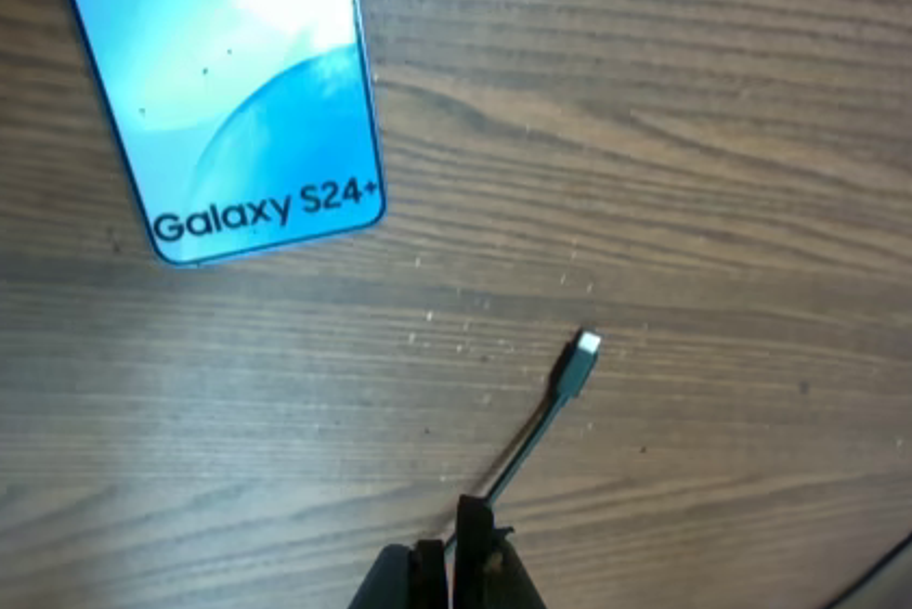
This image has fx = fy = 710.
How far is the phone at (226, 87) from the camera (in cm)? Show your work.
Physical span ≈ 7.3 cm
Endpoints: (107, 105), (367, 66)
Apparent span = sqrt((367 - 107)^2 + (105 - 66)^2) = 263 px
Depth = focal length * physical span / apparent span = 710 * 7.3 / 263 = 19.7 cm
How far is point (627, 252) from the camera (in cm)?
27.2
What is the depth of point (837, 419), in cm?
35.3
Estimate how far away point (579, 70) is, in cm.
23.2
